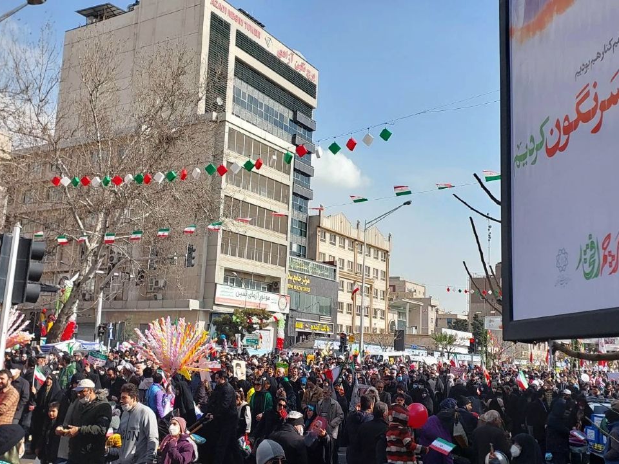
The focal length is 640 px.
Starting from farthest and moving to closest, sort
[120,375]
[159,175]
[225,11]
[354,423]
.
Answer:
[225,11], [159,175], [120,375], [354,423]

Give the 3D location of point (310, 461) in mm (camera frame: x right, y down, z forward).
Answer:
(13, 3164, 8812)

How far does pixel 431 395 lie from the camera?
1686cm

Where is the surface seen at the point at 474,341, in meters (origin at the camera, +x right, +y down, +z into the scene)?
(11.12, 7.42, 43.23)

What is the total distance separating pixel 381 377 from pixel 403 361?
16915 mm

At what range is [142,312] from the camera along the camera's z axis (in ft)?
168

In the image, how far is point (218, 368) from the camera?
56.7 feet

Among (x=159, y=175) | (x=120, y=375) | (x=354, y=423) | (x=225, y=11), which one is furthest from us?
(x=225, y=11)

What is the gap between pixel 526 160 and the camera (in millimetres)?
4162

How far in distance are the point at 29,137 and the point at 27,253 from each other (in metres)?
15.9

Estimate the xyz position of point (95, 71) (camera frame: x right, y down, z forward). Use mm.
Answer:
(-7908, -5927, 23680)

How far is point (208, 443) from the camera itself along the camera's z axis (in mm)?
10365

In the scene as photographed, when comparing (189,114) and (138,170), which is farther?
(189,114)

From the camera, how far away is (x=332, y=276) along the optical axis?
70.8 meters

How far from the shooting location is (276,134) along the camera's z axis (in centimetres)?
6040

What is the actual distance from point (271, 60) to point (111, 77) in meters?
36.1

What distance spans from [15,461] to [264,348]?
139 feet

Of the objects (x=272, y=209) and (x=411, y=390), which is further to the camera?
(x=272, y=209)

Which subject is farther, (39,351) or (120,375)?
(39,351)

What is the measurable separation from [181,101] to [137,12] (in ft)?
118

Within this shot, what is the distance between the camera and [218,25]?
53.1 metres

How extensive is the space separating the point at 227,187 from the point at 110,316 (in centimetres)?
1530

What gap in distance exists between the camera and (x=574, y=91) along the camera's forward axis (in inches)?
140
